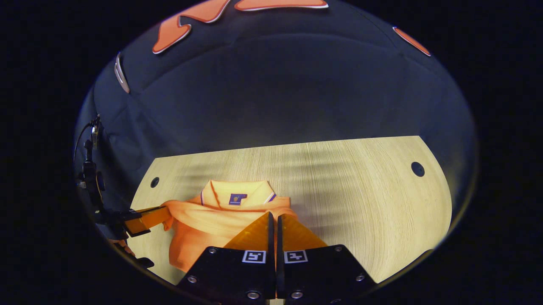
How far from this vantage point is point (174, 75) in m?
0.191

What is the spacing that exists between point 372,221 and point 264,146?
1.109 ft

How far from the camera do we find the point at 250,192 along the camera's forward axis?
27.6 cm

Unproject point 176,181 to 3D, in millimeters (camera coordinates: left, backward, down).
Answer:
(313, -358, 93)

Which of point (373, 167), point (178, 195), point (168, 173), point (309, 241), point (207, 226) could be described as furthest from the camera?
point (168, 173)

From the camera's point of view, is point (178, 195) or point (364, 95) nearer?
point (364, 95)

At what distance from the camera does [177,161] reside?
1.441ft

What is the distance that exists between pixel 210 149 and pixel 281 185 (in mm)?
268

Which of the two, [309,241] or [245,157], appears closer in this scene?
[309,241]

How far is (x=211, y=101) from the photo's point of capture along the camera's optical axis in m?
0.261

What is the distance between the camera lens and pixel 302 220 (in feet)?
0.714

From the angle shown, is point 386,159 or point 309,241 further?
point 386,159

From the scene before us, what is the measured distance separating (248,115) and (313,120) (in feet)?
0.480

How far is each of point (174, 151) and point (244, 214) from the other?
42.9 cm

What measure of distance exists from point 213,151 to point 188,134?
106mm

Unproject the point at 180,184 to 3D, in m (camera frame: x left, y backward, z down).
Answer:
(0.283, -0.345, 0.099)

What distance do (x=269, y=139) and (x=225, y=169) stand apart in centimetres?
14.9

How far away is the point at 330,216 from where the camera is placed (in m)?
0.209

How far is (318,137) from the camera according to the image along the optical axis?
0.332 meters

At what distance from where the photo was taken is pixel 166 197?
31.2 centimetres

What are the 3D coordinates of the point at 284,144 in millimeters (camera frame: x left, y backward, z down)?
(-31, -365, -36)

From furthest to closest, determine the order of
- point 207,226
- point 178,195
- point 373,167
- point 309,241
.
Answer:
point 178,195
point 373,167
point 207,226
point 309,241

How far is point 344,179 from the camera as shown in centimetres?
25.8
